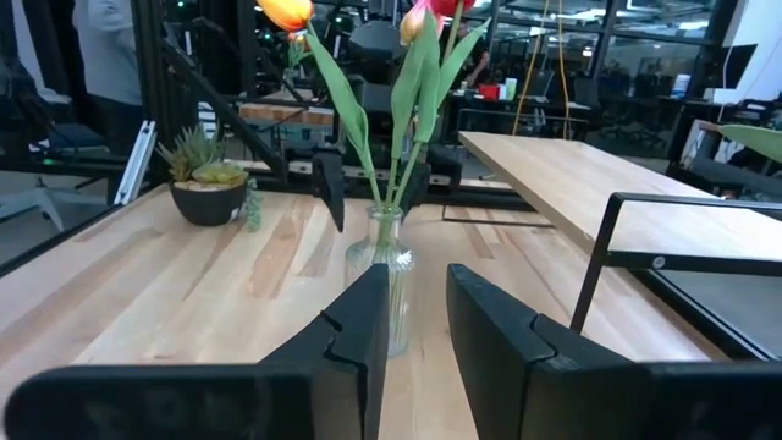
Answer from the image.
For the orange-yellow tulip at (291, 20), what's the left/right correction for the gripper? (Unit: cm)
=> Around 8.6 centimeters left.
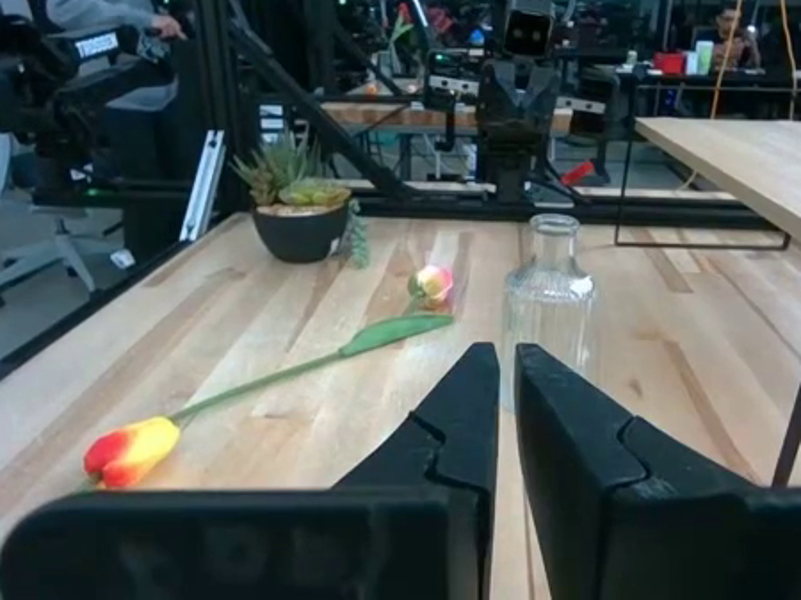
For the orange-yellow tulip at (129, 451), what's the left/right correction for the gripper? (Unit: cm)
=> Around 19.8 centimeters left.
